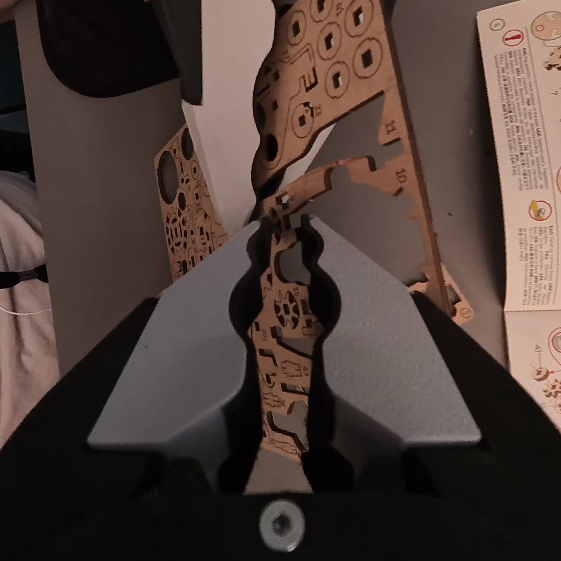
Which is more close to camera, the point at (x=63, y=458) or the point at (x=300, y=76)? point at (x=63, y=458)
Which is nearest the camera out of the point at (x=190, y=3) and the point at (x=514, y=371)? point at (x=190, y=3)
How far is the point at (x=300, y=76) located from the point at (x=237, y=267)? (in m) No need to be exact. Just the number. 0.07
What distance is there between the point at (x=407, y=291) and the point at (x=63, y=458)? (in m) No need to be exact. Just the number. 0.08
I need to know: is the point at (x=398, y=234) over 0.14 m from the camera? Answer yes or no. yes
